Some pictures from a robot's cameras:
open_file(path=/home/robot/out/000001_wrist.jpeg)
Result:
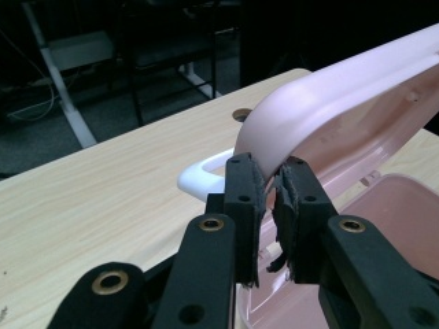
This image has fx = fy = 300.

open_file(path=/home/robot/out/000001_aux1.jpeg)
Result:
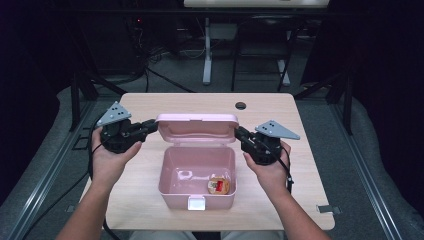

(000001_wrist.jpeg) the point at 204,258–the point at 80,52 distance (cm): 173.1
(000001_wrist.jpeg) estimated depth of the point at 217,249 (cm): 6.3
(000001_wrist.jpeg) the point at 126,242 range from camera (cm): 38.6
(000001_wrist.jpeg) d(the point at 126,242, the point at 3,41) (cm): 179.7
